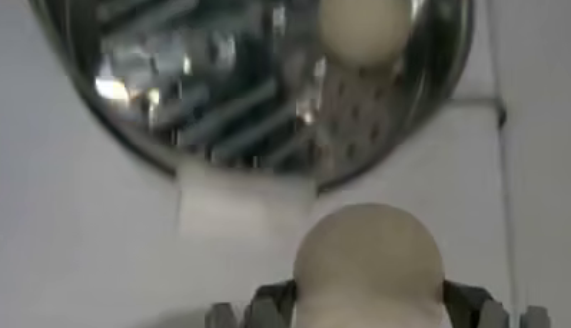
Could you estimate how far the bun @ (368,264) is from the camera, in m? 0.220 m
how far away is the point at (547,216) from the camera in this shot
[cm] 46.9 cm
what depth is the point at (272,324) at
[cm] 16.5 cm
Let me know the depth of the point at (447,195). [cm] 54.5 cm
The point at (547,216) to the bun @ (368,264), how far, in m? 0.347 m
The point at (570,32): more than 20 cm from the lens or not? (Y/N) Y
